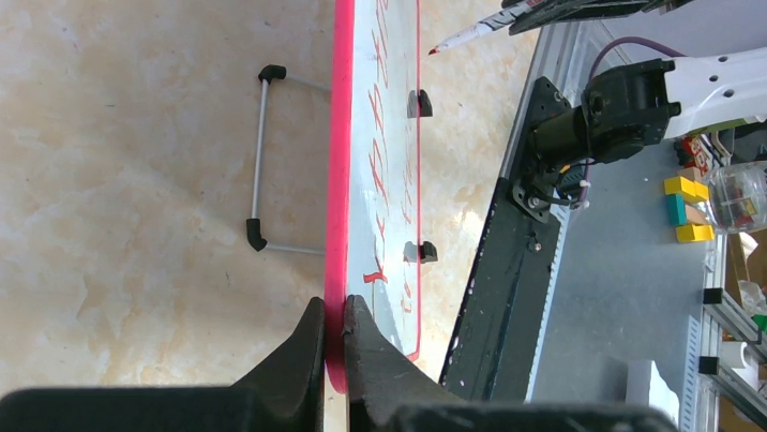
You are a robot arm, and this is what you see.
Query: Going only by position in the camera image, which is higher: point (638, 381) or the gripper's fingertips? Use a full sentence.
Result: The gripper's fingertips are higher in the camera image.
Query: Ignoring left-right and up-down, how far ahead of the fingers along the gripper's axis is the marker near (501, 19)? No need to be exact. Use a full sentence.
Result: To be level with the marker near (501, 19), the gripper must still advance 0.22 metres.
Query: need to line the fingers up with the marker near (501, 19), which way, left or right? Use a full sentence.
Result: Aligning the TCP with the marker near (501, 19) requires a shift to the right.
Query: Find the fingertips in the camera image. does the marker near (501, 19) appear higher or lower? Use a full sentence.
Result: In the camera image, the marker near (501, 19) appears higher than the fingertips.
